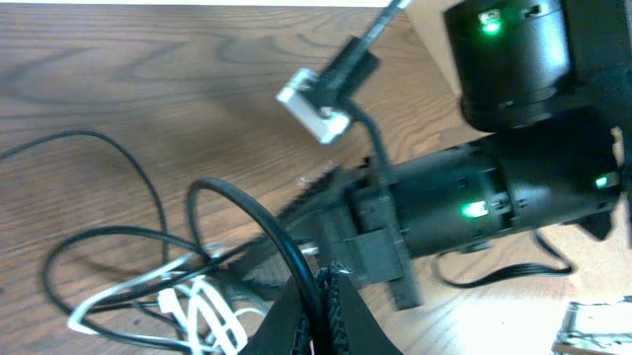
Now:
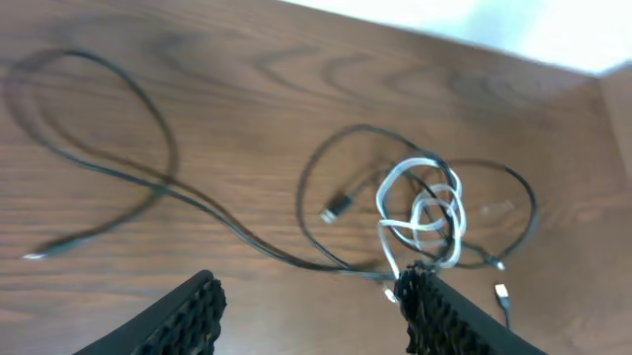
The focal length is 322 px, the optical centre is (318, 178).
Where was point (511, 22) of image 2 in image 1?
out of view
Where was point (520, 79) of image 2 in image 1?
[316, 28]
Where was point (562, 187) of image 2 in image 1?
[390, 126]
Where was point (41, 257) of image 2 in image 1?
out of view
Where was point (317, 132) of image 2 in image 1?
[5, 168]
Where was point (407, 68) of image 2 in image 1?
[151, 49]
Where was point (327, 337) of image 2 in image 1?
out of view
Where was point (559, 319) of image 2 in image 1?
[416, 260]
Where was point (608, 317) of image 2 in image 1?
hidden
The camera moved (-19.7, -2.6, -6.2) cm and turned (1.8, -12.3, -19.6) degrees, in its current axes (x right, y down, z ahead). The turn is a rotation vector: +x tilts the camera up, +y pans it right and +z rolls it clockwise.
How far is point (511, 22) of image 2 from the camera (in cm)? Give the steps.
Same point in image 1: out of view, so can't triangulate
Estimated depth ≈ 55.1 cm
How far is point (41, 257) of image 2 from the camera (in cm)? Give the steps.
Same point in image 1: out of view, so can't triangulate
Estimated depth ≈ 25.9 cm
